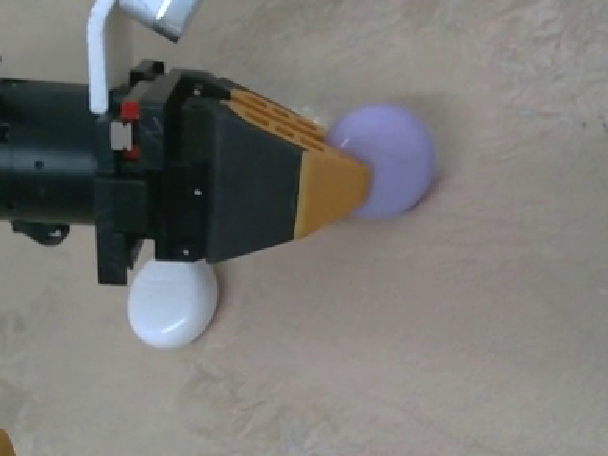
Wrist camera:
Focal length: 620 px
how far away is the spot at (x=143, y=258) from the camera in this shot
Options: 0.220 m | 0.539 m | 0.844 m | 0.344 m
0.344 m

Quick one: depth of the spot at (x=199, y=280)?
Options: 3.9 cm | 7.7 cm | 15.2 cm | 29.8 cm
29.8 cm

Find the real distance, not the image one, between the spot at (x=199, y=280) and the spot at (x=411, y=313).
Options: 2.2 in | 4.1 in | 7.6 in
4.1 in

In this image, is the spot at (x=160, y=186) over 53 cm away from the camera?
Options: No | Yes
No

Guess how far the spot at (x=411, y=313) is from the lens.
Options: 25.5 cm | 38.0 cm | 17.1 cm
25.5 cm

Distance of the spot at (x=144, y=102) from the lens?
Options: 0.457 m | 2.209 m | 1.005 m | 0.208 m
0.208 m

